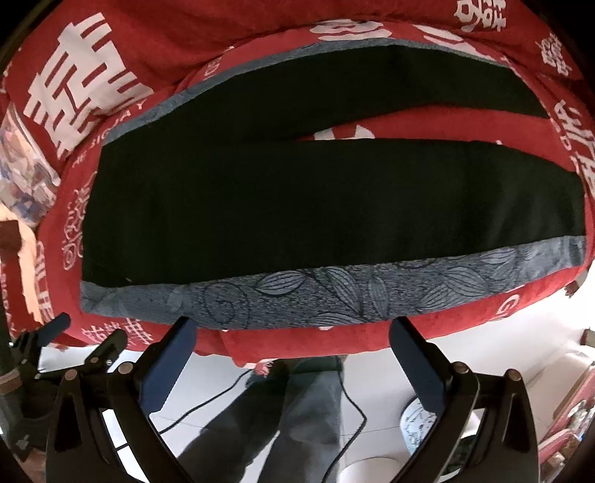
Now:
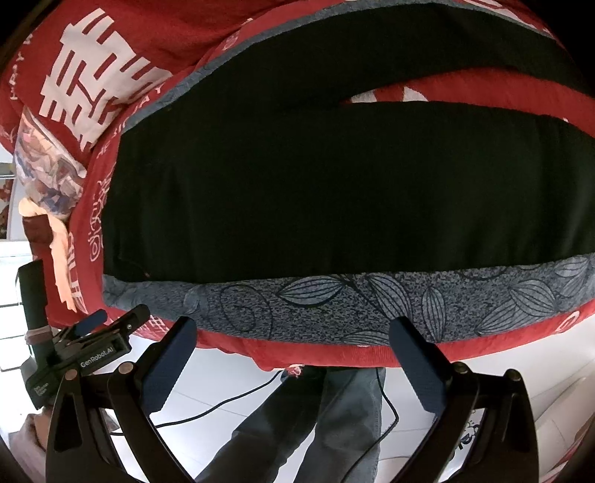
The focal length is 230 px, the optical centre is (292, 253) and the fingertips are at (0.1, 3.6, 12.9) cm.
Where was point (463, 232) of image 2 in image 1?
[397, 233]
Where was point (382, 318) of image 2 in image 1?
[337, 301]
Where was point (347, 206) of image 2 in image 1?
[308, 216]
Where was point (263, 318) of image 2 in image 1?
[241, 309]
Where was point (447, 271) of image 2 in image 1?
[386, 262]
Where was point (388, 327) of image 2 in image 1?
[343, 309]
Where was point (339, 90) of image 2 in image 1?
[303, 127]
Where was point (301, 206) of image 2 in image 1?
[273, 217]
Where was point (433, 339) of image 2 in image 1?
[380, 316]
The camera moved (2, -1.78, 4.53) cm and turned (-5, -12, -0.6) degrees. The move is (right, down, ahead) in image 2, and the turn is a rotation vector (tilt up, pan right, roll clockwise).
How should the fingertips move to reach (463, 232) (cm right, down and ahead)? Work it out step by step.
Same point in image 1: (397, 233)
Lens distortion: too large to triangulate
Depth by eye ≈ 11.5 cm
Right of the camera ≈ 10.8 cm
Down from the camera ≈ -1.3 cm
From the fingertips = (right, down, depth) - fingertips = (10.8, -1.3, 11.5) - (0.1, 3.6, 12.9) = (10.7, -4.9, -1.4) cm
Between the fingers? no
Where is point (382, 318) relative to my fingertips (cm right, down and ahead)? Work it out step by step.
Same point in image 1: (337, 301)
Lens distortion: too large to triangulate
Depth by eye ≈ 14.5 cm
Right of the camera ≈ 6.2 cm
Down from the camera ≈ 4.5 cm
From the fingertips = (right, down, depth) - fingertips = (6.2, 4.5, 14.5) - (0.1, 3.6, 12.9) = (6.1, 0.9, 1.6) cm
Between the fingers? no
